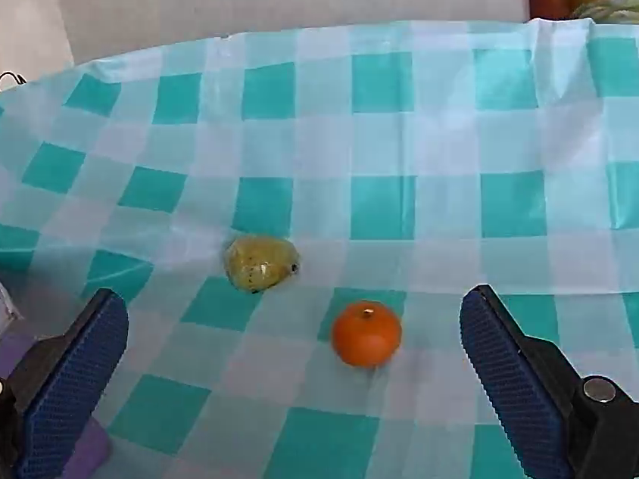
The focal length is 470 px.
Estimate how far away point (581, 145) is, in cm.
33.8
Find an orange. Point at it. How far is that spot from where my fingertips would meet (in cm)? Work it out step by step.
Where the fingertips would meet: at (300, 299), depth ≈ 12.9 cm
Orange: at (366, 332), depth ≈ 27.3 cm
Forward = object depth - fingertip depth = 27.3 - 12.9 = 14.4 cm
Right of the fingertips ≈ 4.2 cm
Down from the fingertips ≈ 6.3 cm
Total distance = sqrt(forward^2 + right^2 + down^2) = sqrt(14.4^2 + 4.2^2 + 6.3^2) = 16.3 cm
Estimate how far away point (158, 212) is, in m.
0.43
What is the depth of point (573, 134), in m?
0.34
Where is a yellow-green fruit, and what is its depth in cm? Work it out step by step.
Position in the image: (257, 261)
Edge pixels: (225, 264), (297, 264)
Apparent size = 297 - 225 = 72 px
Physical size ≈ 6.0 cm
Depth = focal length * physical size / apparent size = 470 * 6.0 / 72 = 39.2 cm
